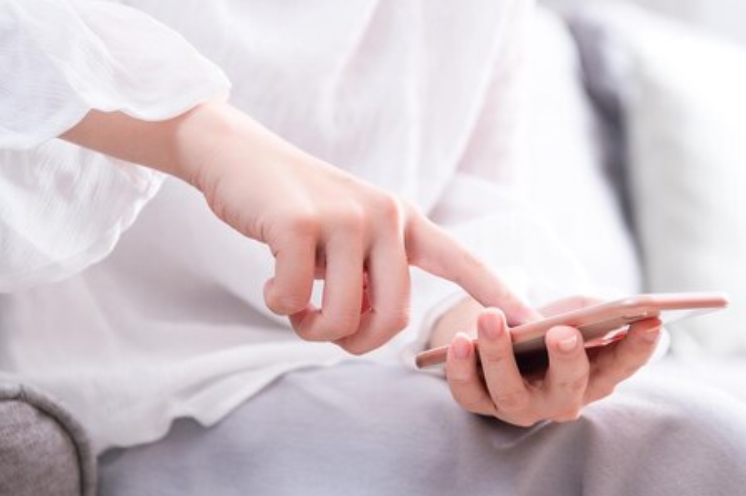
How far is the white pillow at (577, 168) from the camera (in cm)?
161.5
